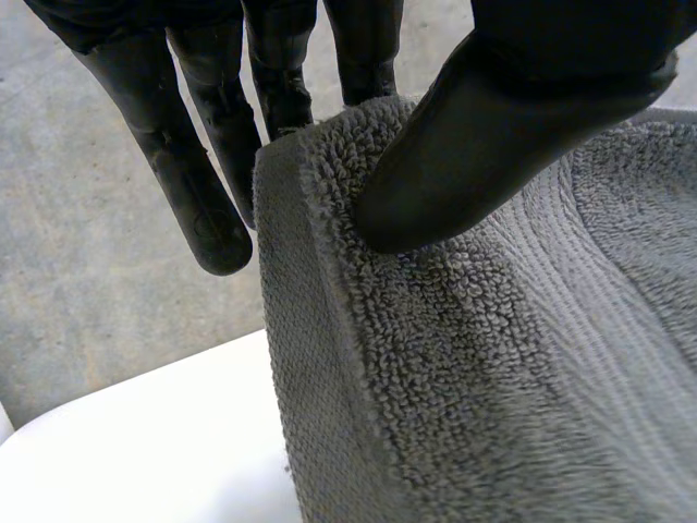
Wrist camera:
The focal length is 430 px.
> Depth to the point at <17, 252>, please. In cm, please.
About 44.9 cm from the camera.
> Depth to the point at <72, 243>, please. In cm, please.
About 46.4 cm from the camera.
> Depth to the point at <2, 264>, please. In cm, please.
About 44.6 cm from the camera.
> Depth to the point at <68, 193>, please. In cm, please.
About 45.9 cm from the camera.
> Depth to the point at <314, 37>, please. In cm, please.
About 52.2 cm from the camera.
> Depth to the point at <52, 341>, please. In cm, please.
About 46.7 cm from the camera.
